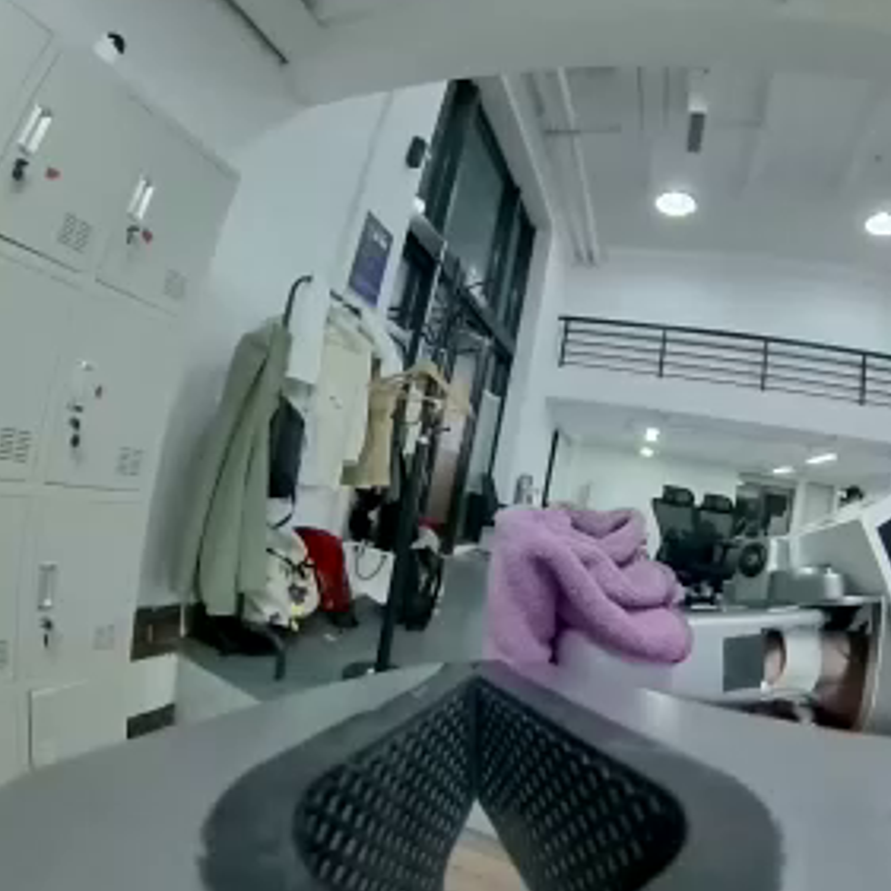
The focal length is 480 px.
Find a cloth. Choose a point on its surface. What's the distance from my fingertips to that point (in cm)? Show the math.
Where the fingertips would meet: pixel (505, 650), depth ≈ 11.0 cm
Cloth: pixel (565, 565), depth ≈ 14.8 cm
Ahead = object depth - fingertip depth = 14.8 - 11.0 = 3.8 cm
Right of the fingertips ≈ 2.2 cm
Down from the fingertips ≈ -1.0 cm
Straight-line distance = √(ahead² + right² + down²) = √(3.8² + 2.2² + (-1.0)²) = 4.5 cm
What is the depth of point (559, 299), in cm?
695.9
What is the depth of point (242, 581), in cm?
155.0
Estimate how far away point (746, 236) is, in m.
6.034
